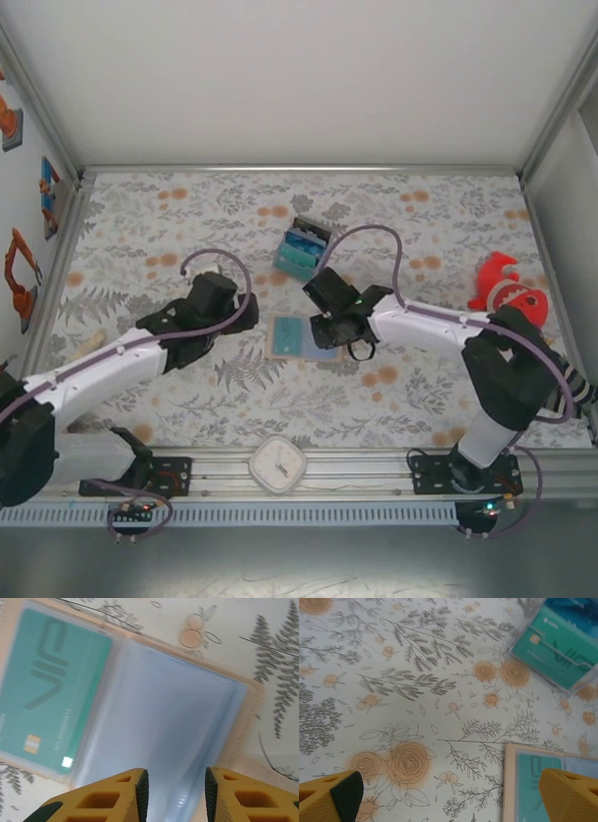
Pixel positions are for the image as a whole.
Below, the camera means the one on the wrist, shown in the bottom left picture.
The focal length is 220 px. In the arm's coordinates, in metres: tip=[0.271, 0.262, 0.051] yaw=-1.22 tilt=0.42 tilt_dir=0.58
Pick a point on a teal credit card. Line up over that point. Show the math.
Teal credit card: at (52, 687)
Where the gripper would land: (182, 753)
Gap right in the image ≈ -0.079 m
Gap up in the image ≈ 0.041 m
Image right, in the arm's axes = (cos(yaw), sin(yaw)) = (cos(-1.22), sin(-1.22)) = (0.344, -0.939)
Image up, in the arm's axes = (-sin(yaw), cos(yaw)) = (0.939, 0.344)
Move = gap right * image right + gap up * image up = -0.079 * (0.344, -0.939) + 0.041 * (0.939, 0.344) = (0.011, 0.088) m
Target = tip + move = (0.271, 0.262) + (0.011, 0.088) = (0.282, 0.350) m
Length of the move = sqrt(0.011^2 + 0.088^2) = 0.089 m
Lined up before moving (within 0.02 m)? 0.089 >= 0.02, so no
